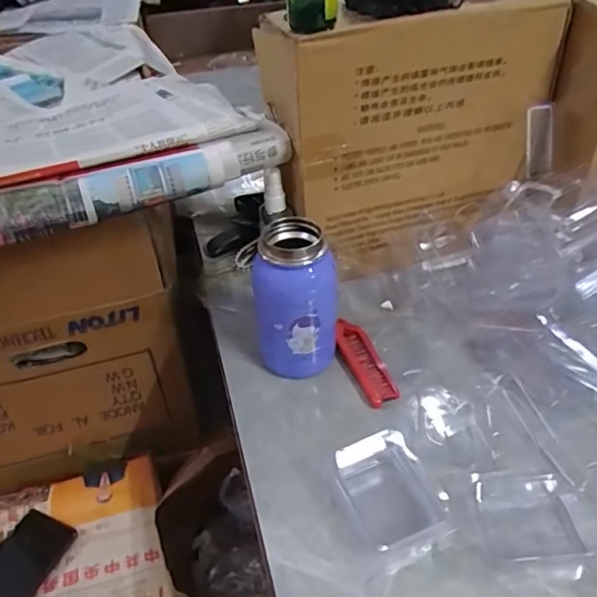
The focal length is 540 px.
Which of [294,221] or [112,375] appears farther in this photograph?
[112,375]

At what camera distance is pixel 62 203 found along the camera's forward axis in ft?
1.543

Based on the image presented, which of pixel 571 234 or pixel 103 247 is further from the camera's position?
pixel 103 247

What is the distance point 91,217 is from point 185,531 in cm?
50.9

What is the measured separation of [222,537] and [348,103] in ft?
2.037

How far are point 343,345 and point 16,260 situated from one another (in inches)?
14.13

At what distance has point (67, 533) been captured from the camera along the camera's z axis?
702mm

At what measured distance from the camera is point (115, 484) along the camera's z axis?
744 millimetres

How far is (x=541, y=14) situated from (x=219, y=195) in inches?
17.45

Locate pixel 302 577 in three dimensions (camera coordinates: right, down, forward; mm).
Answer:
(3, 196, 382)

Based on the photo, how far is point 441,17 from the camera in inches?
19.36

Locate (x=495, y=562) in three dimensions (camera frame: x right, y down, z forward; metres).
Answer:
(0.139, 0.186, 0.382)

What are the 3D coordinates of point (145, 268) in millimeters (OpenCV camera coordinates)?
(-174, -35, 620)

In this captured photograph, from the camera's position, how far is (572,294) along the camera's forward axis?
50.8cm

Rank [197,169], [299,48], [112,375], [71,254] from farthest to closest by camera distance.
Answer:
[112,375] > [71,254] > [197,169] > [299,48]

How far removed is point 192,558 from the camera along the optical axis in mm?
781

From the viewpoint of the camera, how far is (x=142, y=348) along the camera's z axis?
2.288ft

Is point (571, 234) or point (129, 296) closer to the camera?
point (571, 234)

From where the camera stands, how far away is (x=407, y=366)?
51.9 centimetres

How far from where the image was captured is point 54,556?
2.250ft

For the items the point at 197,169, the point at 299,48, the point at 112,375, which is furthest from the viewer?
the point at 112,375

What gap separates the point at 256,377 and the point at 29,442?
41.1cm

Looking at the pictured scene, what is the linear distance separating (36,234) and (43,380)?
27.7 centimetres
